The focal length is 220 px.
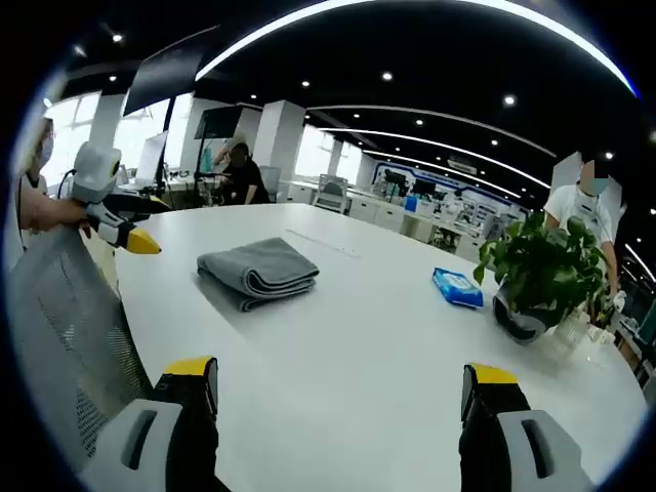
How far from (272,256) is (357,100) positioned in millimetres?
4184

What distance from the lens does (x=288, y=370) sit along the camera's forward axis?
22.0cm

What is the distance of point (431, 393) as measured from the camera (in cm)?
21.6

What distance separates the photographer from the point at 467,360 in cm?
28.1

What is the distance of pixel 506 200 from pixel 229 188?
21.171 feet

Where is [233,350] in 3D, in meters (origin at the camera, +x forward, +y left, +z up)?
(0.223, 0.125, -0.108)

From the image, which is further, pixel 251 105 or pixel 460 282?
pixel 251 105

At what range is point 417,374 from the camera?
24.7 cm

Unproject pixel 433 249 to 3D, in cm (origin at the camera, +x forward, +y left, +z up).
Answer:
(101.0, -48.2, 5.4)

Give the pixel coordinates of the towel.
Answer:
(258, 269)

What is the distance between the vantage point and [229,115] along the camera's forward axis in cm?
138.3

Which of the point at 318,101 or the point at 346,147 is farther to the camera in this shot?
the point at 346,147

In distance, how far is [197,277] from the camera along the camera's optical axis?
1.122 ft

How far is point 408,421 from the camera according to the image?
0.575ft

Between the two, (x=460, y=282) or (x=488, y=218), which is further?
(x=488, y=218)

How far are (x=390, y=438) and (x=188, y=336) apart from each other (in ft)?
0.856

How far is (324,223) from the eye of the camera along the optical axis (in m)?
0.966

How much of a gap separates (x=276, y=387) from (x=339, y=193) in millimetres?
2842
